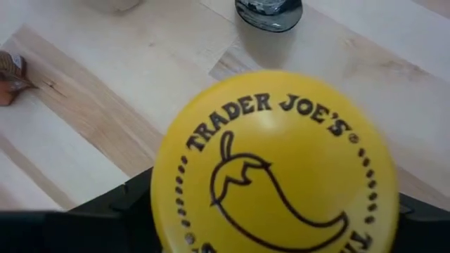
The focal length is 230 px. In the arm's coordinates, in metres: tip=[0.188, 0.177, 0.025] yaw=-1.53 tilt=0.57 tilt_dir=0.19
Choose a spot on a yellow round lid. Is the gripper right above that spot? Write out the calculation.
Yellow round lid: at (274, 180)
Going straight down, the gripper lands at: (247, 166)
Offset right in the picture: about 0.006 m
Offset up in the picture: about -0.004 m
Picture right, in the arm's axes = (cos(yaw), sin(yaw)) = (cos(-1.53), sin(-1.53)) = (0.041, -0.999)
Picture up, in the arm's axes = (-sin(yaw), cos(yaw)) = (0.999, 0.041)
Move = offset right * picture right + offset up * picture up = 0.006 * (0.041, -0.999) + (-0.004) * (0.999, 0.041) = (-0.004, -0.006) m
Goal = tip + move = (0.188, 0.177) + (-0.004, -0.006) = (0.184, 0.171) m
Distance to move = sqrt((-0.004)^2 + (-0.006)^2) = 0.007 m
Lined up (within 0.02 m)? 0.007 < 0.02, so yes
